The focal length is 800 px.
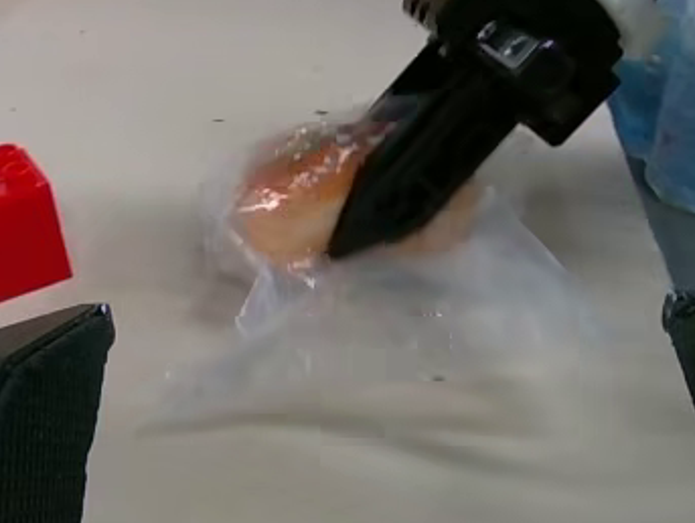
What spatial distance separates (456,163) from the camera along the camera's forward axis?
239mm

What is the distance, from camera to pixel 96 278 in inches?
10.49

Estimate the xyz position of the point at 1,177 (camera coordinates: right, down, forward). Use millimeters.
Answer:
(-110, -27, 248)

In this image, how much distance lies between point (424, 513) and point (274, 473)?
3.9 centimetres

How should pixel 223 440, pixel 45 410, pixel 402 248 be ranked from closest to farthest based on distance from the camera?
pixel 45 410 → pixel 223 440 → pixel 402 248

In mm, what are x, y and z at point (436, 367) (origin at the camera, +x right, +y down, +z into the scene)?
(25, 31, 230)

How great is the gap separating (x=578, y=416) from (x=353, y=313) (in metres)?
0.073

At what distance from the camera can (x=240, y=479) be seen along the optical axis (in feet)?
0.645

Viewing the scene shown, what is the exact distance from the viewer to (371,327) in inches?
9.54

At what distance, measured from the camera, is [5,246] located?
247mm

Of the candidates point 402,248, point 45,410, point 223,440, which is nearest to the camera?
point 45,410

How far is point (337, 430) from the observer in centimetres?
21.1

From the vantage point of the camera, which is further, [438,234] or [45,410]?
[438,234]

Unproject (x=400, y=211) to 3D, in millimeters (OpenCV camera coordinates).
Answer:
(16, -15, 248)

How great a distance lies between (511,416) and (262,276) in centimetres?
9.1

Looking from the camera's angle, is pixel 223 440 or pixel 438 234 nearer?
pixel 223 440

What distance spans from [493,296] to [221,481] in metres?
0.108

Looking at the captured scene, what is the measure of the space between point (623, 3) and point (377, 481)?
139 mm

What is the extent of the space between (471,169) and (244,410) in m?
0.098

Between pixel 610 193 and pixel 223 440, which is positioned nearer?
pixel 223 440

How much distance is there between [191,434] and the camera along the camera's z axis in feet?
0.684

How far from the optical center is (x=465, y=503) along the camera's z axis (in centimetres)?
19.2

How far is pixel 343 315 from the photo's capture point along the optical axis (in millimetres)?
246
